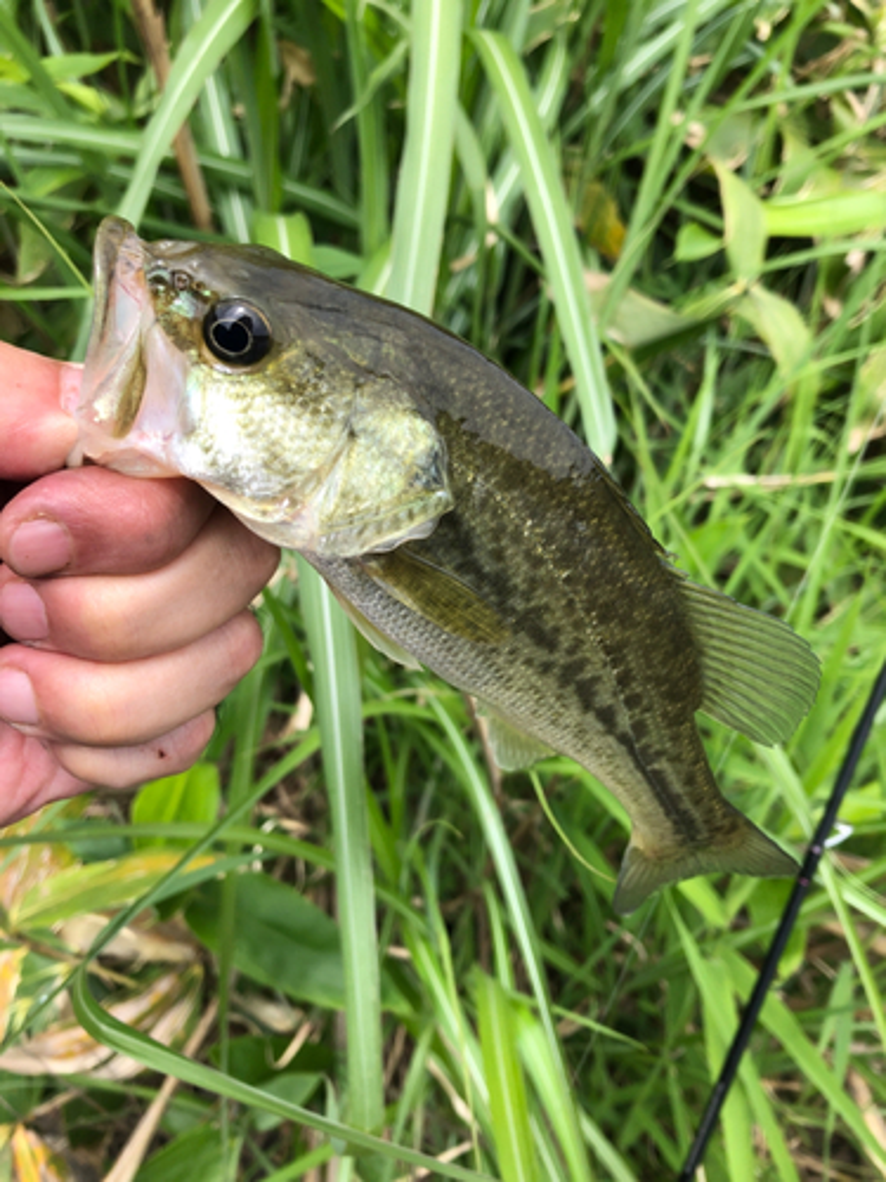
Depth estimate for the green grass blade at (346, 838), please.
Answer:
9.0 in
